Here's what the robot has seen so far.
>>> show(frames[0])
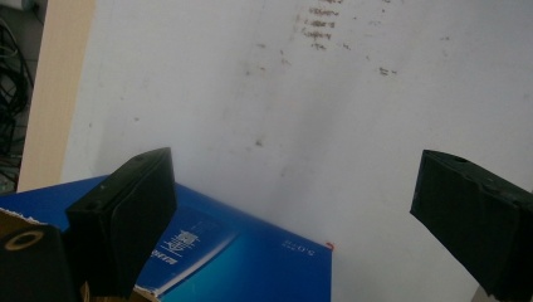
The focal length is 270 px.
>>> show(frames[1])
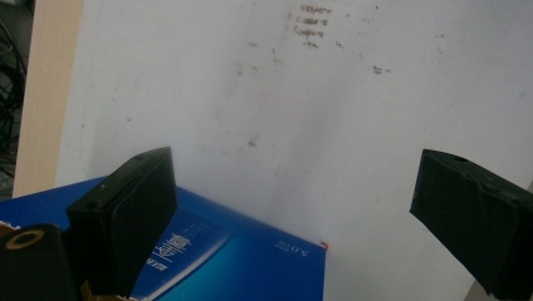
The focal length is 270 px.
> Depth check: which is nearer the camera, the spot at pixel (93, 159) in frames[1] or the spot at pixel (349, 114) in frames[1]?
Going with the spot at pixel (349, 114) in frames[1].
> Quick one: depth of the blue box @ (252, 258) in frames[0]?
The blue box @ (252, 258) in frames[0] sits about 0.226 meters away.
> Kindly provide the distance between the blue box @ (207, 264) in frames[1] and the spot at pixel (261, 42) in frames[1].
Straight line: 0.214 meters.
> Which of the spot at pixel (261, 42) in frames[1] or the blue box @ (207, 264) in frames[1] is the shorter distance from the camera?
It looks like the blue box @ (207, 264) in frames[1] is nearer.
